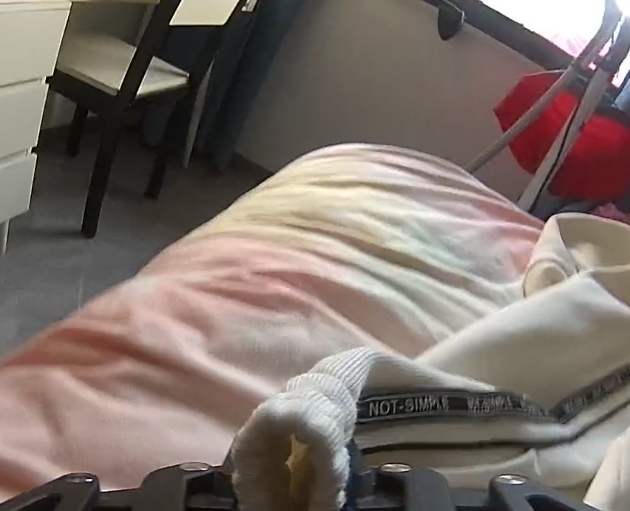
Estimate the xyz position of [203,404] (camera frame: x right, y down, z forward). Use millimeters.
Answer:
(-51, 68, 232)

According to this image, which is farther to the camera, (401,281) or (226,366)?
(401,281)

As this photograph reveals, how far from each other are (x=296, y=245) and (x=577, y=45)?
157.1 cm

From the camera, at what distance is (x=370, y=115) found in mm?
1719

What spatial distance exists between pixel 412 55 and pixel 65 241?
1.183 metres

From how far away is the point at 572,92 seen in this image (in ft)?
3.647

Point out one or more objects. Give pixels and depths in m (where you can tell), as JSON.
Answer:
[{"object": "bed", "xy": [183, 334], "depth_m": 0.266}, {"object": "ribbed cuff", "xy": [290, 461]}]

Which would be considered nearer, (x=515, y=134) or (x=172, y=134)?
(x=515, y=134)

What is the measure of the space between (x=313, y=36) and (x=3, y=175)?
112.7cm

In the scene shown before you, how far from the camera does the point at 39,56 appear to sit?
0.858m

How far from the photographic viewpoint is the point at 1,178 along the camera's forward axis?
3.106 feet

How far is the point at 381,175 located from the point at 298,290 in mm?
256

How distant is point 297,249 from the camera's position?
0.389 metres

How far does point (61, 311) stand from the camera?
1.054m

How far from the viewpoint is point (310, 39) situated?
169.6 cm

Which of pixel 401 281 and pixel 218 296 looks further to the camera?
pixel 401 281

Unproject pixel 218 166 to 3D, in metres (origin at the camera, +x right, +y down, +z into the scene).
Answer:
(-0.338, -0.319, 1.840)

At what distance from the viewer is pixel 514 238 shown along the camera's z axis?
0.553 metres
